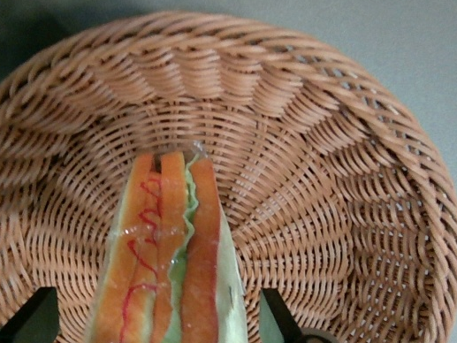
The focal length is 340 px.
So is the basket seen at (338, 197) left of the fingers, or right of them? right
In this wrist-cam shot, should you move up or down to point straight at the basket seen at (338, 197)? up
What depth would a depth sensor at the camera report for the basket seen at (338, 197)? approximately 8.4 in
